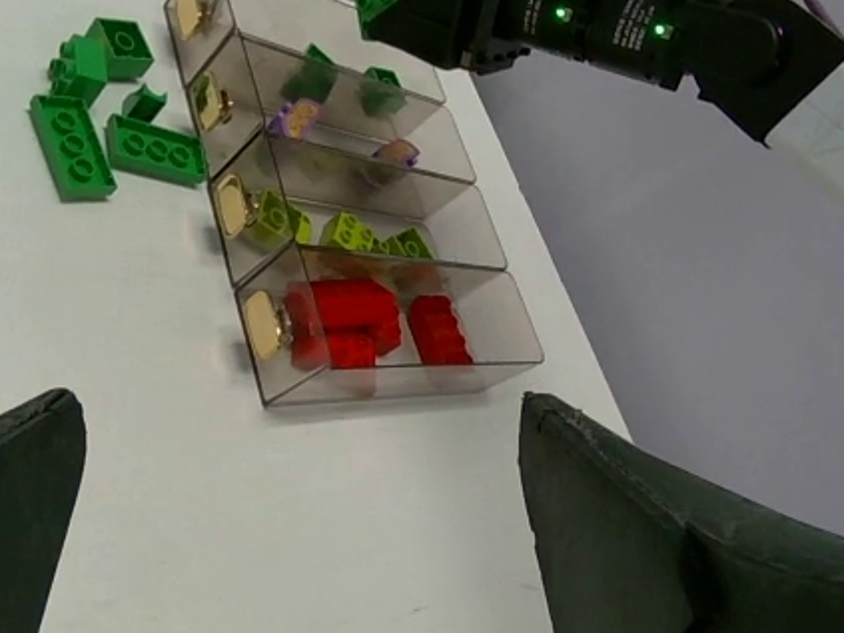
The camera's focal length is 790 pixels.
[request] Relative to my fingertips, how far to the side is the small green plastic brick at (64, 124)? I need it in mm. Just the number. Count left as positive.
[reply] 150
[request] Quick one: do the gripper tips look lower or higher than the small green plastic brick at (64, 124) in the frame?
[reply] lower
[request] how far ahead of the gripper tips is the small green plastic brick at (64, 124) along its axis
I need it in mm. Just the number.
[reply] 295
